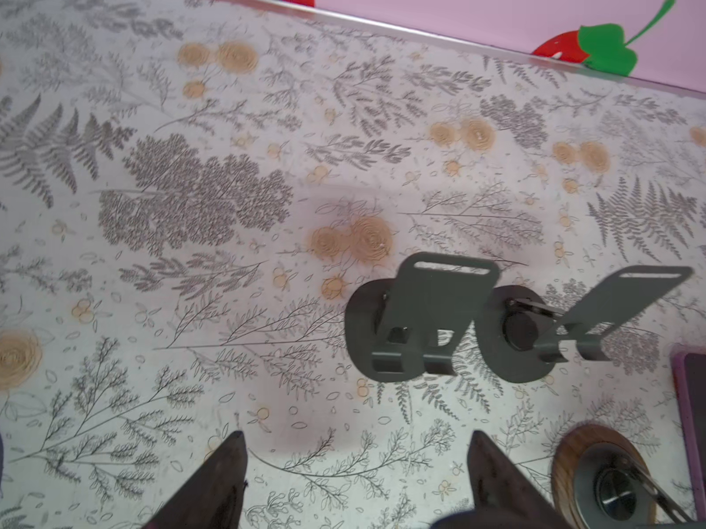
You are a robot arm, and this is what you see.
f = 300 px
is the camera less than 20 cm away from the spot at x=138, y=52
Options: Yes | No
No

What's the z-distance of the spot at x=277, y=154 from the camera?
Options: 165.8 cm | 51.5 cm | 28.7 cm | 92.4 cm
28.7 cm

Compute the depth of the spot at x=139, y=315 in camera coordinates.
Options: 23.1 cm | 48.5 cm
23.1 cm

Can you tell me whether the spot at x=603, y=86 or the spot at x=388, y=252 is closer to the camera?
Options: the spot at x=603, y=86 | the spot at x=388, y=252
the spot at x=388, y=252

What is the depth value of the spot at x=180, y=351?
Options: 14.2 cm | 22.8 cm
22.8 cm

